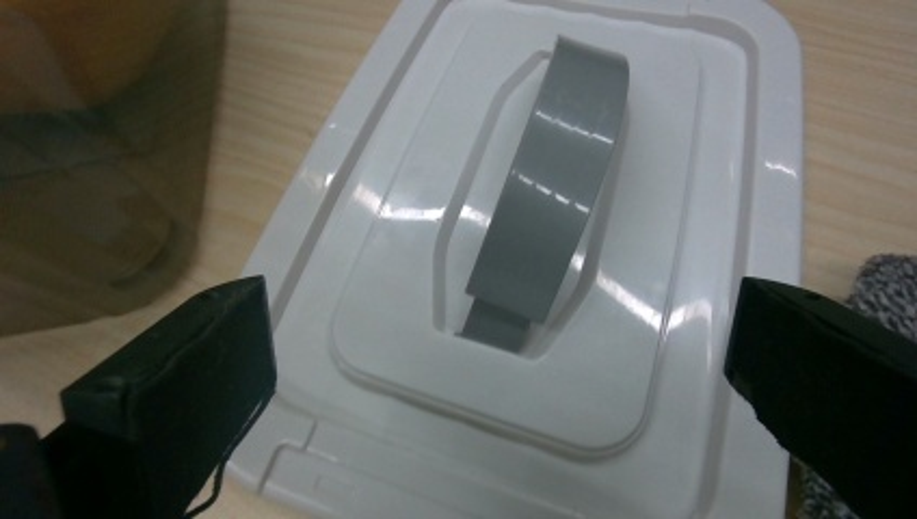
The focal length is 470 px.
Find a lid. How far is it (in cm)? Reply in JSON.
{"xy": [693, 249], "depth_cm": 16.2}
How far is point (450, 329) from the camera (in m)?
0.155
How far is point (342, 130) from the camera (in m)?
0.194
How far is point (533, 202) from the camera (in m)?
0.127
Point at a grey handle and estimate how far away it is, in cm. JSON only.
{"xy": [552, 171], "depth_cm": 12.8}
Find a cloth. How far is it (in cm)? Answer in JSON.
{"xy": [881, 282], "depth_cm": 12.9}
